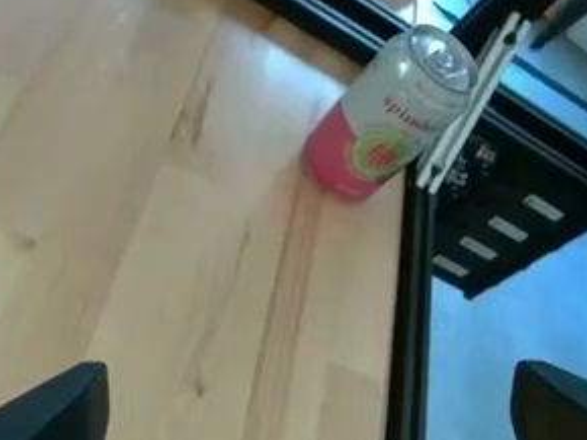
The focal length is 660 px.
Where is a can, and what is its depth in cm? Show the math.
Pixel: (391, 114)
Edges: (323, 186), (459, 41)
Apparent size = √((459 − 323)² + (186 − 41)²) = 199 px
Physical size ≈ 13.0 cm
Distance = focal length × physical size ÷ apparent size = 660 × 13.0 ÷ 199 = 43.1 cm
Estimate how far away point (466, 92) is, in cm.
40.7
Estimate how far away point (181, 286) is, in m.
0.387
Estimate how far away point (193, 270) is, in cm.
39.7
